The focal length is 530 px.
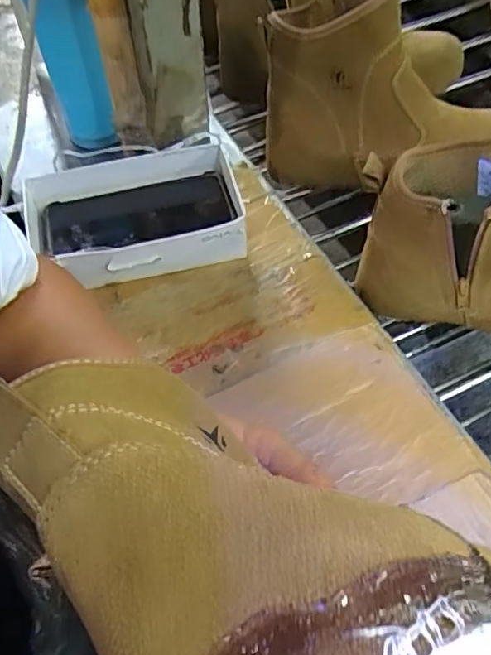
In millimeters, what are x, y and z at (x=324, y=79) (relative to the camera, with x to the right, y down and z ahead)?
(74, -224, 552)

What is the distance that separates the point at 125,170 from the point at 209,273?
0.415 ft

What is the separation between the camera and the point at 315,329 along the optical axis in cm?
47.4

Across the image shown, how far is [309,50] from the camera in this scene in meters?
0.538

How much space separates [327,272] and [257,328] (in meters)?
0.086

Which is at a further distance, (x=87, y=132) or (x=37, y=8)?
(x=87, y=132)

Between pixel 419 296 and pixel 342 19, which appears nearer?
pixel 419 296

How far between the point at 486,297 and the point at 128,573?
424 millimetres

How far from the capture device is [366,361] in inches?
17.54

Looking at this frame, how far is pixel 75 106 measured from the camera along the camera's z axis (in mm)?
593

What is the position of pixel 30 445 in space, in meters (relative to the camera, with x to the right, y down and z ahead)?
(-0.060, 0.034, 0.145)

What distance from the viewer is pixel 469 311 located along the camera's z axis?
47.0cm

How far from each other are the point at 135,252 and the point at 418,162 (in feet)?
0.780

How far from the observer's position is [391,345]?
460 millimetres

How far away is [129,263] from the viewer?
0.480 metres

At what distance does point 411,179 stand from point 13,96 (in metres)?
0.464

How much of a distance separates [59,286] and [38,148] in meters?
0.363

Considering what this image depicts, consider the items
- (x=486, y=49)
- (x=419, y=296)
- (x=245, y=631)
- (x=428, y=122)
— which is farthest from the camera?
(x=486, y=49)

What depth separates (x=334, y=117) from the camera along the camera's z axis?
0.576 meters

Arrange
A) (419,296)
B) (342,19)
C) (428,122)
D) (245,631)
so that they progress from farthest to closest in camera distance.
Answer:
(428,122) → (342,19) → (419,296) → (245,631)

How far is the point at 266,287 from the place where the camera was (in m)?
0.505

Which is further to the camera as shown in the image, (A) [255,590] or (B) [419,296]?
(B) [419,296]

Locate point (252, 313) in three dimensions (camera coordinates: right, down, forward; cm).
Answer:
(0.6, -0.8, 48.6)
